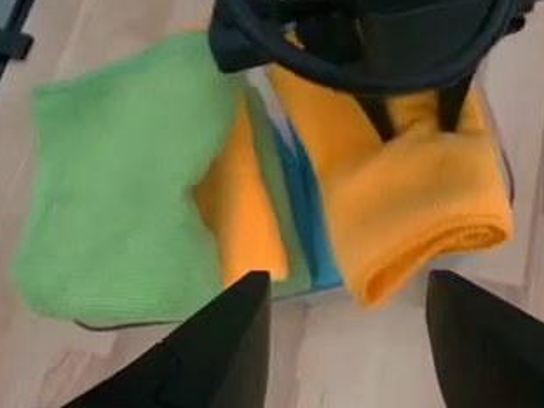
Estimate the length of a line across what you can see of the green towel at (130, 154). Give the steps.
True span ~ 14.3 cm
Opposite edges: (112, 325), (142, 53)
Span in the image = sqrt((142 - 112)**2 + (325 - 53)**2) = 274 px
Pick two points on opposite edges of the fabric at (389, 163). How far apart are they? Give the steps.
True span ~ 9.4 cm
Opposite edges: (319, 188), (485, 129)
Span in the image = sqrt((485 - 319)**2 + (188 - 129)**2) = 176 px
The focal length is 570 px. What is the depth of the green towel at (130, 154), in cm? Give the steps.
Depth = focal length * true span / span in the image = 570 * 14.3 / 274 = 29.7 cm
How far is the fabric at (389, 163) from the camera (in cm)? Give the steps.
Depth = focal length * true span / span in the image = 570 * 9.4 / 176 = 30.4 cm
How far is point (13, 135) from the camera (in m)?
0.497
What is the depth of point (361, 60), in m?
0.260
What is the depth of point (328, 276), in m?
0.352
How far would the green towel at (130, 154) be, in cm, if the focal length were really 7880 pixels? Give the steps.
Depth = focal length * true span / span in the image = 7880 * 14.3 / 274 = 411.3 cm
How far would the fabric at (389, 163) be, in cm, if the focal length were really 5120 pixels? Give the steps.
Depth = focal length * true span / span in the image = 5120 * 9.4 / 176 = 273.5 cm
